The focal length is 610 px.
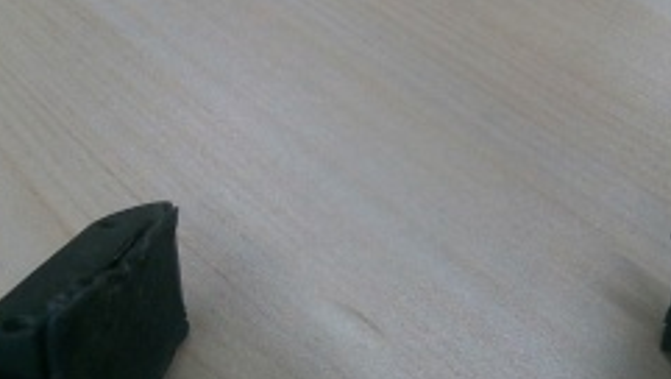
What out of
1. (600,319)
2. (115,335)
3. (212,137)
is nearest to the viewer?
(115,335)

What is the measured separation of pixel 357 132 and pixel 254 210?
0.084ft

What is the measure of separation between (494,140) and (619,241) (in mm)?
30

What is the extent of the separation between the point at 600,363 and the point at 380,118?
2.38 inches

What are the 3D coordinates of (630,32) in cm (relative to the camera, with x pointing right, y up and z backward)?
(6.5, 3.5, -12.9)

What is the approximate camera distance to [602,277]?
104 mm

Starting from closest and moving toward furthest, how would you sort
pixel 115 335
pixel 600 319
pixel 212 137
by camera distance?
pixel 115 335 → pixel 600 319 → pixel 212 137

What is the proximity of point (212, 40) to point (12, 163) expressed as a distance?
47 mm

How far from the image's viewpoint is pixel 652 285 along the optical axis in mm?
102

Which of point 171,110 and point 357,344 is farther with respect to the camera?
point 171,110

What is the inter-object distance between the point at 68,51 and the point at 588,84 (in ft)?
0.36

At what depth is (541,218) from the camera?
0.359 feet

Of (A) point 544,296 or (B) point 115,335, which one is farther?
(A) point 544,296

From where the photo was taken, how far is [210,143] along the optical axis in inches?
4.76

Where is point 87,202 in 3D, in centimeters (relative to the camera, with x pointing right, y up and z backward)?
(-4.6, -0.2, -11.6)

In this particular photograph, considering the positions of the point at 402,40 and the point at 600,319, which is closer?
the point at 600,319

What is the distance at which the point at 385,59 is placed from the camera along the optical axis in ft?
0.42

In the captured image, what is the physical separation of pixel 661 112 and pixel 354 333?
76mm

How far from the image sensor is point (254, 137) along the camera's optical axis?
0.397ft

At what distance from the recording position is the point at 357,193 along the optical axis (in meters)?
0.11

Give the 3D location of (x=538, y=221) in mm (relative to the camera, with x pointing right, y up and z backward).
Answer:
(37, -6, -109)

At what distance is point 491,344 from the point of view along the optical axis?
0.326 ft

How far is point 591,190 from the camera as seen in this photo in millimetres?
112
